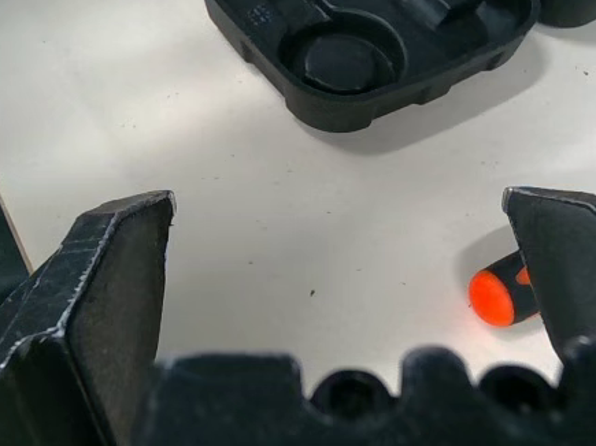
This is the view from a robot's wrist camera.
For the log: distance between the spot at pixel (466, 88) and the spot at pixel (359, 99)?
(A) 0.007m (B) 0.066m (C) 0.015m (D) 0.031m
(B) 0.066m

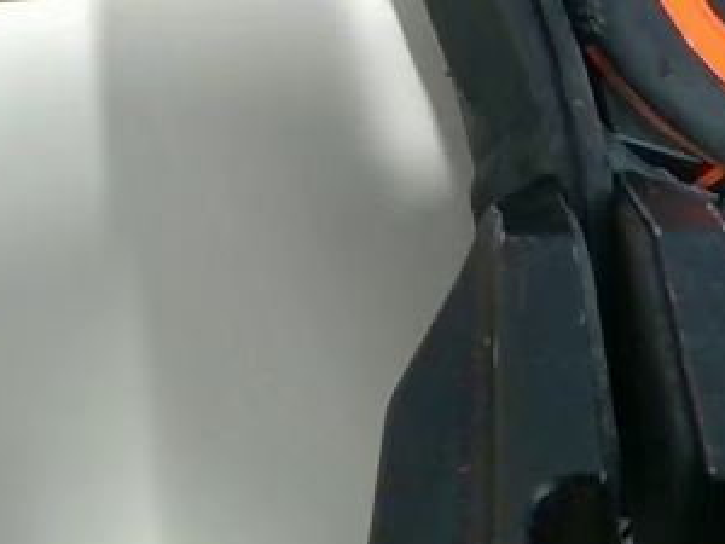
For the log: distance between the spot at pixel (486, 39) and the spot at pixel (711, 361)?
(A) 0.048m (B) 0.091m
(A) 0.048m

